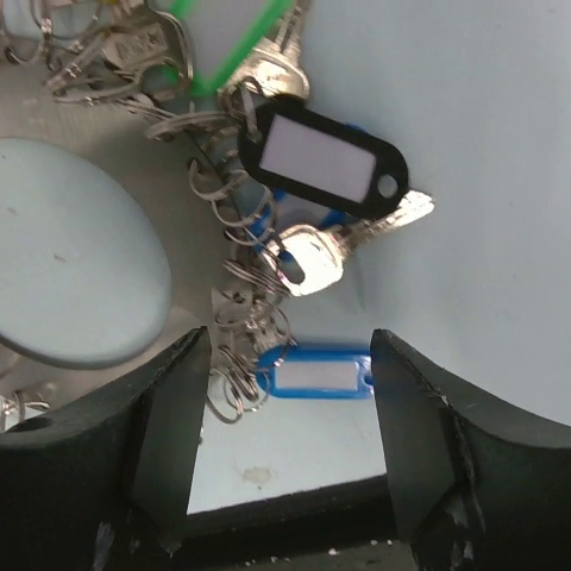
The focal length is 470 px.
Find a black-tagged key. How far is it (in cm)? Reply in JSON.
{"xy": [295, 149], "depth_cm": 12.8}
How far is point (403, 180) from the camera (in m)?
0.131
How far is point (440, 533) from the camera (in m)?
0.082
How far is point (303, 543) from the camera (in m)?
0.229
